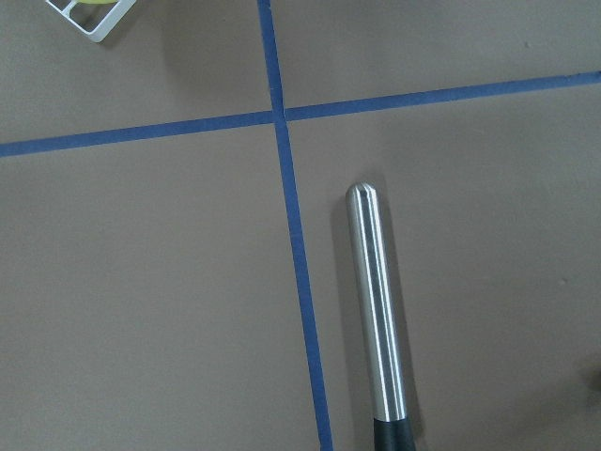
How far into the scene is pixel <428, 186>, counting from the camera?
about 0.344 meters
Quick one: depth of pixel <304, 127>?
about 0.339 meters
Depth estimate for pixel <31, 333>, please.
about 0.322 meters
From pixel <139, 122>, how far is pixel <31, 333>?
about 0.176 meters
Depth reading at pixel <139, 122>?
about 0.331 meters
